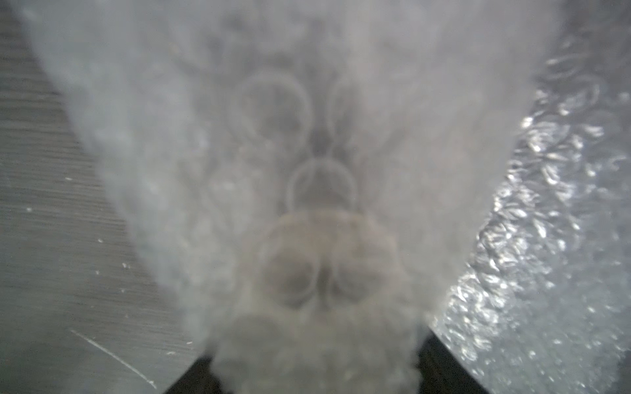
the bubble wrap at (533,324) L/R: Right
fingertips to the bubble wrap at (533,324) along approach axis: 0.005m
